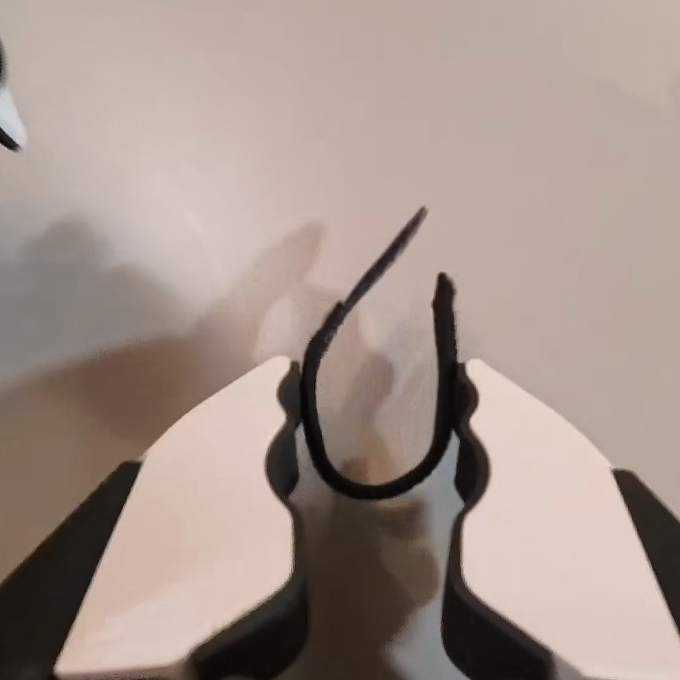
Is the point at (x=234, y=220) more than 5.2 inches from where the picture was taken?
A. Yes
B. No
A.
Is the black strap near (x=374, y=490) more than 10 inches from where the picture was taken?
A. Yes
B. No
B.
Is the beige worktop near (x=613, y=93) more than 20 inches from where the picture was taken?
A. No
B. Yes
A.
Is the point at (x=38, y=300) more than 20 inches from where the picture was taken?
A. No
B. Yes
A.
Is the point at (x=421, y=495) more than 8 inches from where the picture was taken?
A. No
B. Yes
A.
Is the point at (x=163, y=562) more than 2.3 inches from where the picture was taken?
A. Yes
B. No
A.
